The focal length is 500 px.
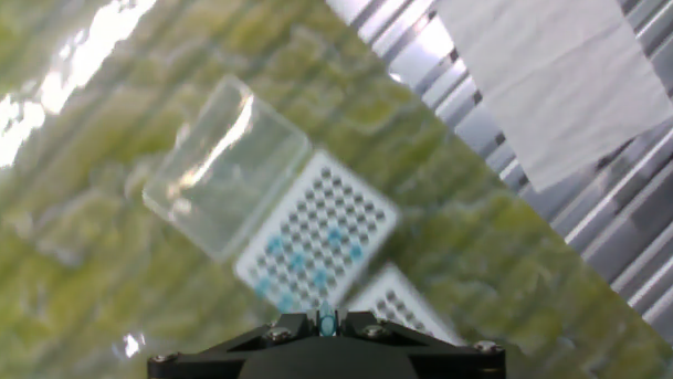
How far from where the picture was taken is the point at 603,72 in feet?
1.37

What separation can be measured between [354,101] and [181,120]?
148mm

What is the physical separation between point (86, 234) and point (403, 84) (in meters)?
0.30

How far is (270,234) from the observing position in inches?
14.75

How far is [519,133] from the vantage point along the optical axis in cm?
42.3

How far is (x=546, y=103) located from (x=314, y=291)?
0.25 metres

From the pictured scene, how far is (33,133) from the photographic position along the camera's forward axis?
426 millimetres

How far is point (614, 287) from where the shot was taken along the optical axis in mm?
430

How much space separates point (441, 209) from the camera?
1.401 feet

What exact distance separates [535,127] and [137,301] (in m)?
0.37

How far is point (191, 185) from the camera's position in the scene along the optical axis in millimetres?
427

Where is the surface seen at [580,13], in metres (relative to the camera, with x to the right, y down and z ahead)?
(0.204, -0.146, 0.416)

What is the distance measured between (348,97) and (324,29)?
0.200ft

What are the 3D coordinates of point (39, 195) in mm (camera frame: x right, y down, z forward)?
(-254, 5, 429)

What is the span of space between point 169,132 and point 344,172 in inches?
6.32

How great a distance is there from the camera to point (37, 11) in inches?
16.53

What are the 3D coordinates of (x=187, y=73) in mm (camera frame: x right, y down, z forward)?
(-126, -98, 422)

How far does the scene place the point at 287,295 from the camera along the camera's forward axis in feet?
1.23
